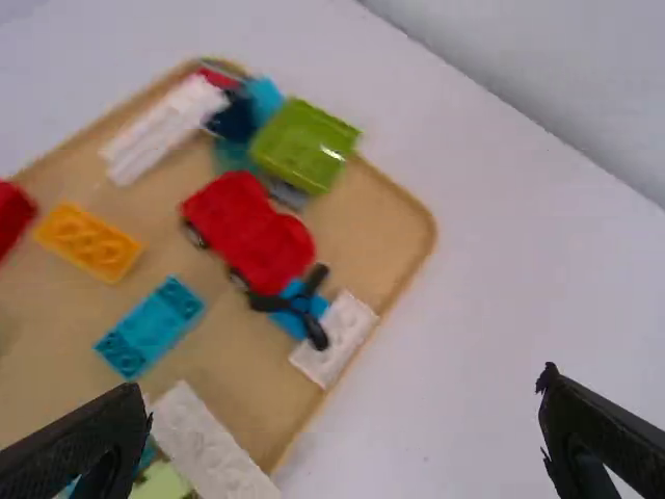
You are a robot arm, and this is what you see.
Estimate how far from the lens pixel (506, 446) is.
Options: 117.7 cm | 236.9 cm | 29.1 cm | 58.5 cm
29.1 cm
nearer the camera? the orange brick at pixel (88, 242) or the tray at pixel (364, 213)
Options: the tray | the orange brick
the orange brick
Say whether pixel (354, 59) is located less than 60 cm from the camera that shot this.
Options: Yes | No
Yes
